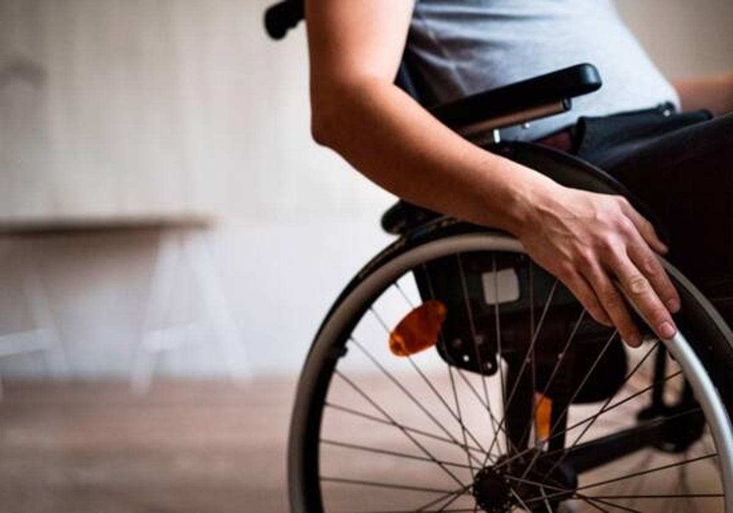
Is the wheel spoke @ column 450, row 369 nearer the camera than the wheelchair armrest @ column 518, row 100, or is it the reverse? The wheelchair armrest
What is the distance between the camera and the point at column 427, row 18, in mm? 1378 mm
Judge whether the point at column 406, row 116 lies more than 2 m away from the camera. No
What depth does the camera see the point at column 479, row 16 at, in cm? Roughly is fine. 137 cm
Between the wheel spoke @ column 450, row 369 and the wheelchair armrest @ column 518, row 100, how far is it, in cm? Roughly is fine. 38 cm
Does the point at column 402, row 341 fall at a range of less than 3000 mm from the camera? Yes
